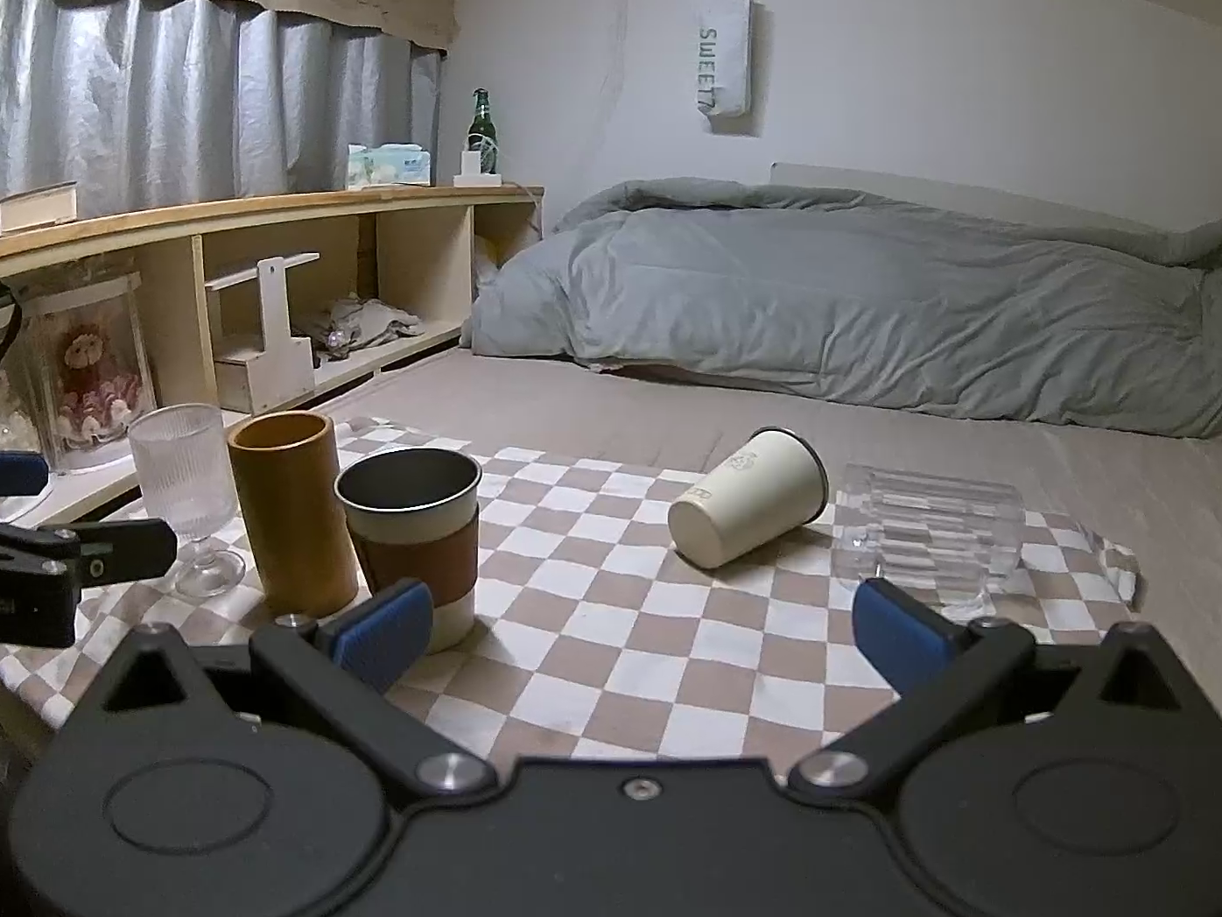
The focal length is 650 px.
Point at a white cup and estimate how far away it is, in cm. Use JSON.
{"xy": [748, 511], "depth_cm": 44.4}
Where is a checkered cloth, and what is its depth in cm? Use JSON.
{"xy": [600, 630], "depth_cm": 38.6}
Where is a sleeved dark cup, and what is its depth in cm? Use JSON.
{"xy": [413, 529], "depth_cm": 31.4}
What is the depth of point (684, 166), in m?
1.45
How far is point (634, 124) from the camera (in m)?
1.44
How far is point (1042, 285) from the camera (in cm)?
110.1
